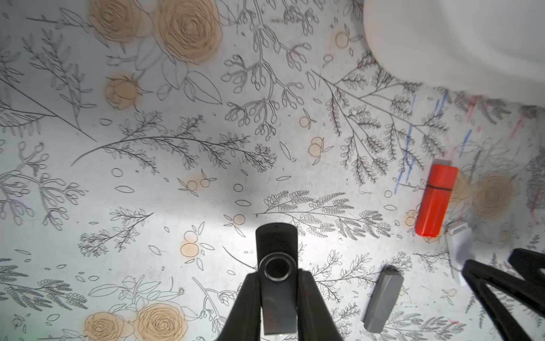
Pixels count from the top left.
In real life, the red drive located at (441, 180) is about 2.2 inches long.
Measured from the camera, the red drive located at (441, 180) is 5.7 inches away.
